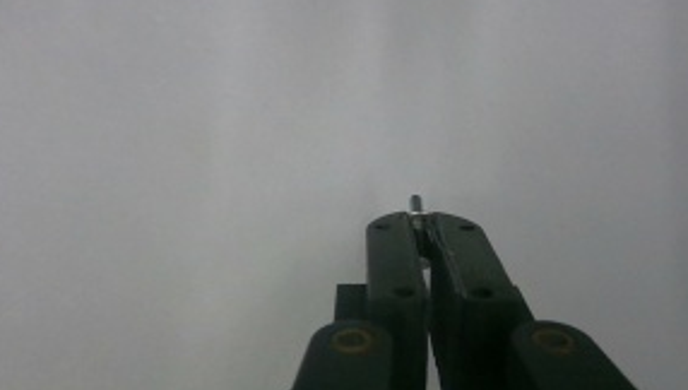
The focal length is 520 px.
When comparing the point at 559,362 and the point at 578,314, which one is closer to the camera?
the point at 559,362

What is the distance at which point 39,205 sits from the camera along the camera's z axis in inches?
5.41

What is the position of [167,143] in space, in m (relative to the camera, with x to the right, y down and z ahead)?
(-0.046, -0.013, 0.139)

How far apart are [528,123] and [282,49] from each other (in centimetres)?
6.8

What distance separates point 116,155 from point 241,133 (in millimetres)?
33

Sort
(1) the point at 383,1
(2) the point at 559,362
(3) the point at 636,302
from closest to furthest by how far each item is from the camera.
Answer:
(2) the point at 559,362
(3) the point at 636,302
(1) the point at 383,1

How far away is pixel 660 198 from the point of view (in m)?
0.129

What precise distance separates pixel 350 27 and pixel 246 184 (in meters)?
0.051

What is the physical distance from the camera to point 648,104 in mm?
135

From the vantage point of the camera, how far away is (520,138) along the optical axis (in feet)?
0.442

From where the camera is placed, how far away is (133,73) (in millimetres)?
144

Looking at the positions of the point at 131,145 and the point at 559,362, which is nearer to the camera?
the point at 559,362

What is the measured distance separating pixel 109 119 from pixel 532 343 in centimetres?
12.1

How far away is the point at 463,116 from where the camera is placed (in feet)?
0.449

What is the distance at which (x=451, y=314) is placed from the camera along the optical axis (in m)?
0.078

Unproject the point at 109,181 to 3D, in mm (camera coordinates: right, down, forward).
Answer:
(-60, -3, 138)

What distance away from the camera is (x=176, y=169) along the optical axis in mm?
138
